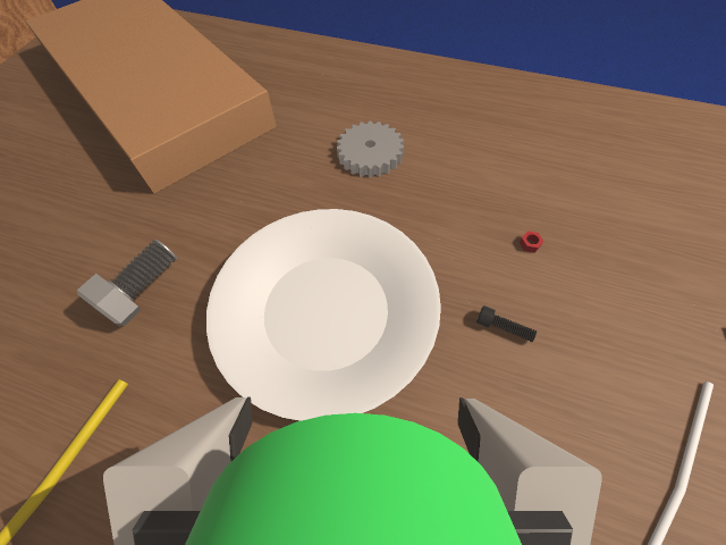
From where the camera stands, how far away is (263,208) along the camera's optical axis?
0.312 m

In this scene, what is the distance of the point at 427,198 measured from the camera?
31.3 cm

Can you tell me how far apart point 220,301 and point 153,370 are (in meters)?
0.058

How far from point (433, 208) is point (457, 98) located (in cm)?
13.1

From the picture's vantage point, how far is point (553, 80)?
0.381m

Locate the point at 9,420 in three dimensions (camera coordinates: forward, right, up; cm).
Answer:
(23.7, -20.4, -8.6)

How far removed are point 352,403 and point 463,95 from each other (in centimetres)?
29.3

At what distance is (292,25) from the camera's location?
1916mm

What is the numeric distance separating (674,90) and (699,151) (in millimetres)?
1709

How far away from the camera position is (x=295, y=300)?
10.51 inches

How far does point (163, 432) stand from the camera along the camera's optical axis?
23.1 cm

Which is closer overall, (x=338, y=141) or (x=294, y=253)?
(x=294, y=253)

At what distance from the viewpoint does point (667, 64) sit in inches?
66.64

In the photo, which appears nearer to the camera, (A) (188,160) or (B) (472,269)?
(B) (472,269)

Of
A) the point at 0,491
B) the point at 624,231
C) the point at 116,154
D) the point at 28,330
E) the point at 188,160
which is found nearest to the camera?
the point at 0,491

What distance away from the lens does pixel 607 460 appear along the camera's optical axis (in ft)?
0.715

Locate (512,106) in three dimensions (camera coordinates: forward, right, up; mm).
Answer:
(364, 133, 148)
